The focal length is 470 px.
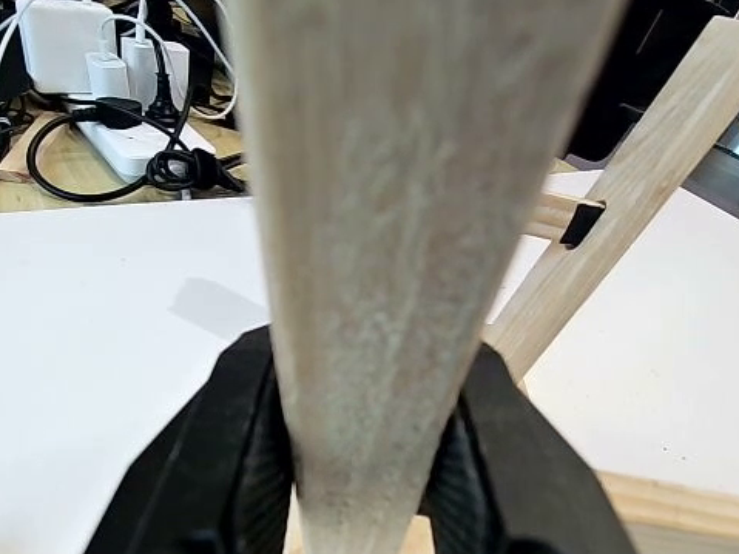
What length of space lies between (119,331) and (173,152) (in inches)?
8.02

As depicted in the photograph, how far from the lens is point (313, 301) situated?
0.054 metres

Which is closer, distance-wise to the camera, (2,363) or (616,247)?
(616,247)

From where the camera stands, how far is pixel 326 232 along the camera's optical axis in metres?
0.048

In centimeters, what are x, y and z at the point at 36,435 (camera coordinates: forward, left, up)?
(21.4, 15.8, -7.5)

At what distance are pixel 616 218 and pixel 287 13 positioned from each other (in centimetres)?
16.0

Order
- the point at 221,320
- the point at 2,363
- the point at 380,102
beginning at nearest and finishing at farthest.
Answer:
the point at 380,102 < the point at 2,363 < the point at 221,320

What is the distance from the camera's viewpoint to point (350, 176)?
4.5 cm

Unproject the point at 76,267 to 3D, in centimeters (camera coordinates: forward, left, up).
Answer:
(31.2, 19.6, 0.6)

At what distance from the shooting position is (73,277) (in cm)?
30.4

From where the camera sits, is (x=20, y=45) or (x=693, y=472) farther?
(x=20, y=45)

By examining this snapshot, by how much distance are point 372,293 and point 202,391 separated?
31mm

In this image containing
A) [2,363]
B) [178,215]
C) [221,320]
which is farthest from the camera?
[178,215]

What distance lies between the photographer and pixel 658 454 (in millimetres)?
316

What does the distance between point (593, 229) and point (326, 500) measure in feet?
0.474

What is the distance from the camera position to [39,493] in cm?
19.4

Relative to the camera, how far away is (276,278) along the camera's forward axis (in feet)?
0.174

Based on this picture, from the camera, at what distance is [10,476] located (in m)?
0.197

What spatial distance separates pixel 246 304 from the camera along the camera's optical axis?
12.89 inches

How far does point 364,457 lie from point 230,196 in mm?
414

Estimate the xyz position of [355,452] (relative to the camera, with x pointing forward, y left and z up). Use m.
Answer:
(0.065, 0.002, -0.025)

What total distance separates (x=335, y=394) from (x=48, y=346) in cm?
26.3

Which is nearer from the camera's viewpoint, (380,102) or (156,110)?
(380,102)
